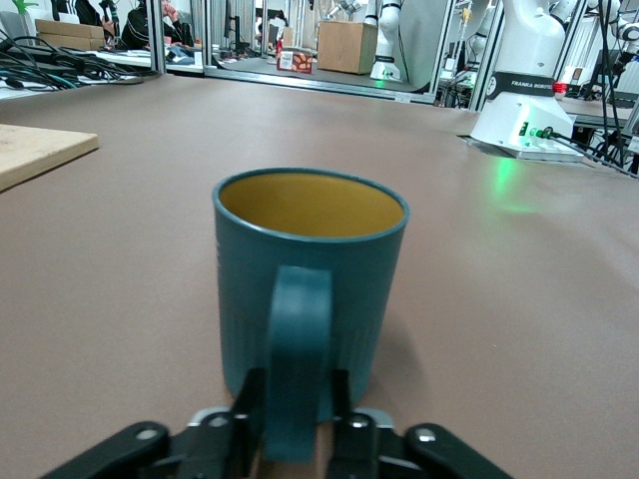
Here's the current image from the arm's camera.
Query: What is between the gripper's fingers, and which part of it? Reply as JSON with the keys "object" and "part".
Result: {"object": "blue-green mug", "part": "handle"}
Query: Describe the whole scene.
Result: A blue-green mug with a yellow inside stands on a brown tabletop, with its handle between the black gripper fingers. Behind it is a workspace with white robot arms, metal frames, cables and cardboard boxes. Part of a light wooden board is at the left edge.
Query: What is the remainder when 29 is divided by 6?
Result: 5
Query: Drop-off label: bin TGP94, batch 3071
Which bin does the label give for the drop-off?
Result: Bin TGP94
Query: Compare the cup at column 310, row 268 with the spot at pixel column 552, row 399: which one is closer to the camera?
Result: the cup at column 310, row 268
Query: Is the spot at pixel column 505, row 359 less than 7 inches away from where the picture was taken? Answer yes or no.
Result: no
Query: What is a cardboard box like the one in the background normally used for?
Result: Storing or shipping things
